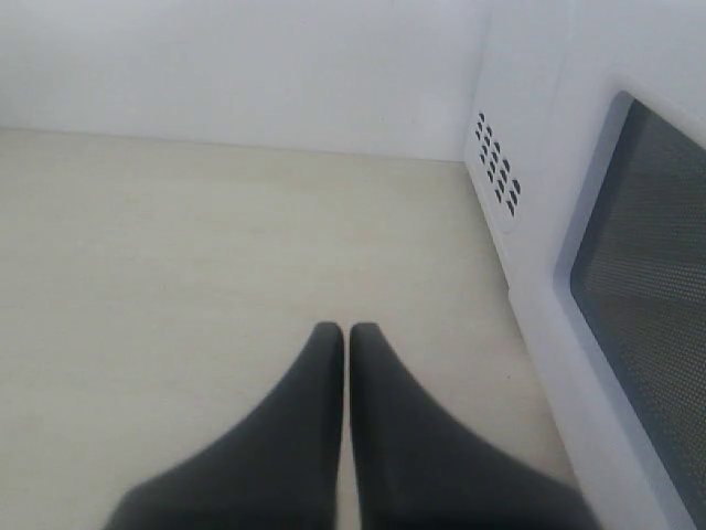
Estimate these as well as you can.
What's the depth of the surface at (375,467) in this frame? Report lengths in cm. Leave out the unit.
6.4

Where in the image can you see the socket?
Not in view

